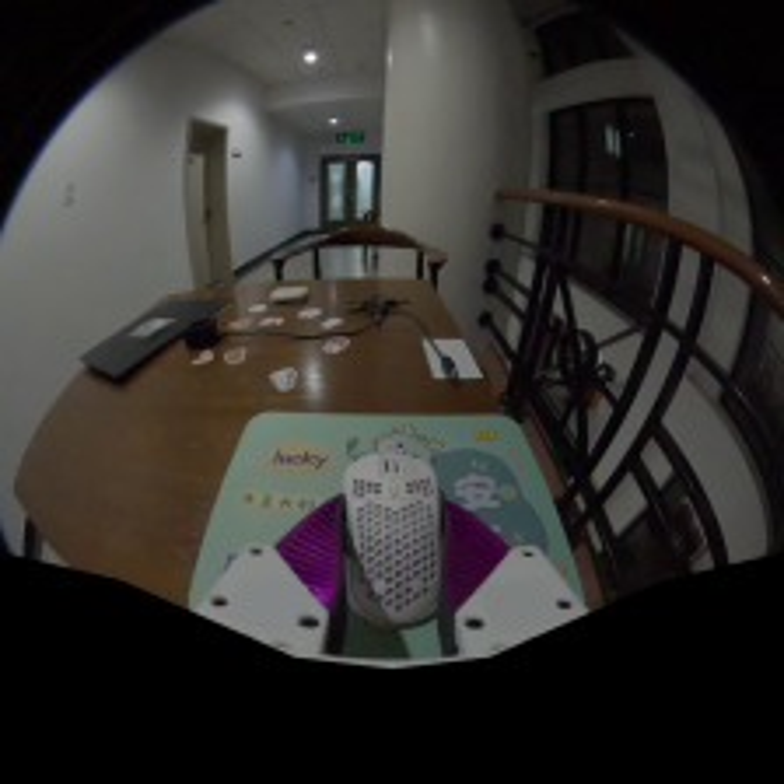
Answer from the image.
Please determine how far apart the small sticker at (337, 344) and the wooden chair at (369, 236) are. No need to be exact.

1.03 m.

